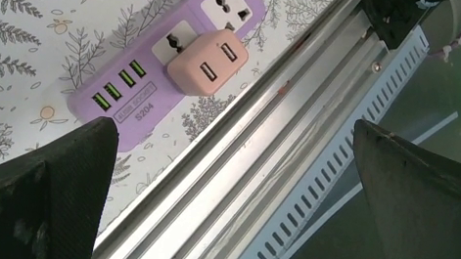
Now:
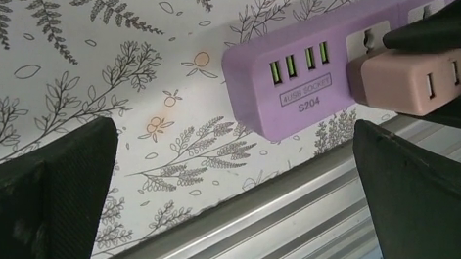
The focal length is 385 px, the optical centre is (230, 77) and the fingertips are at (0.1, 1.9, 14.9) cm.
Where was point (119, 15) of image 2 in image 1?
out of view
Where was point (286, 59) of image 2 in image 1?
[105, 87]
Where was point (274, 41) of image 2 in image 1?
[93, 76]
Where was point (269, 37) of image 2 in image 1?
[98, 72]
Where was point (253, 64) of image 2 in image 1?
[77, 104]
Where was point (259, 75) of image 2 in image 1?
[88, 109]
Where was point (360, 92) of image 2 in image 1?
[178, 87]
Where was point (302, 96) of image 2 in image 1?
[135, 108]
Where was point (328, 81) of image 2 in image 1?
[152, 88]
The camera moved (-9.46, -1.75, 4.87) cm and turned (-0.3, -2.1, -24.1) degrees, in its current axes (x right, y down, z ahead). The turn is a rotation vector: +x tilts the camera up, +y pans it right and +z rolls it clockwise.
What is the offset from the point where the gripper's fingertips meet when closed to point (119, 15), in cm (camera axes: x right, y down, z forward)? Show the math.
Same point in image 1: out of view, so can't triangulate
Depth ≈ 18.1 cm
Right of the camera = (x - centre x) * depth / focal length = (119 - 230) * 18.1 / 385 = -5.2 cm
Down from the camera = (y - centre y) * depth / focal length = (15 - 77) * 18.1 / 385 = -2.9 cm
From the fingertips = (right, down, depth) - fingertips = (-5.2, -2.9, 18.1) - (0.1, 1.9, 14.9) = (-5.3, -4.8, 3.2) cm
Between the fingers? no
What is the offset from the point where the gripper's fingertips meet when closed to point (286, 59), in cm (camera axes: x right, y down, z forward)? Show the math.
Same point in image 1: (105, 87)
Lens distortion: small
Corrected for the turn = (105, 87) rotated by (0.3, 2.1, 24.1) degrees = (127, 36)
Disparity in x = 127 - 286 = -159 px
Pixels from centre = 127 - 230 = -103 px
Depth = (focal length * move right - pixels from centre * move ahead) / disparity = (385 * (-9.46) - (-103) * 4.87) / (-159) = (-3642.1 - (-501.61)) / (-159) = -3140.49 / (-159) = 19.8 cm
Right of the camera = (x - centre x) * depth / focal length = (286 - 230) * 19.8 / 385 = 2.9 cm
Down from the camera = (y - centre y) * depth / focal length = (59 - 77) * 19.8 / 385 = -0.9 cm
From the fingertips = (right, down, depth) - fingertips = (2.9, -0.9, 19.8) - (0.1, 1.9, 14.9) = (2.8, -2.8, 4.9) cm
Between the fingers? no
